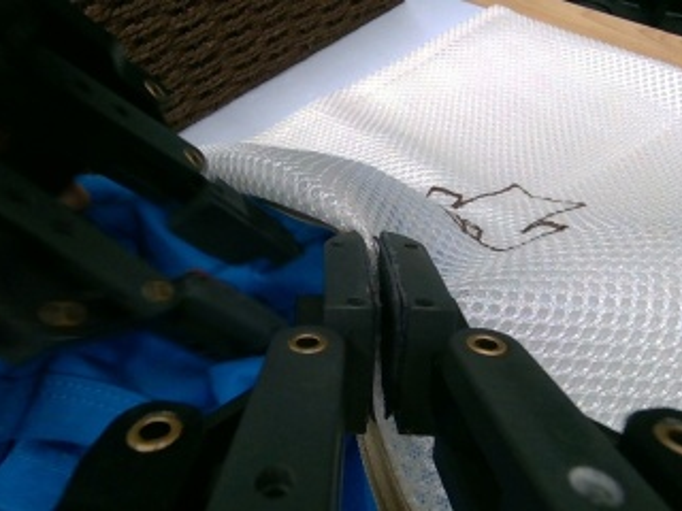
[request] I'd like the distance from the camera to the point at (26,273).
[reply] 8.7 cm
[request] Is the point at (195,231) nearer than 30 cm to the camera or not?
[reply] Yep
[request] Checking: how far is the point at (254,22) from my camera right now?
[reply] 27.8 cm
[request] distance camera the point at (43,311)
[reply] 8.8 cm
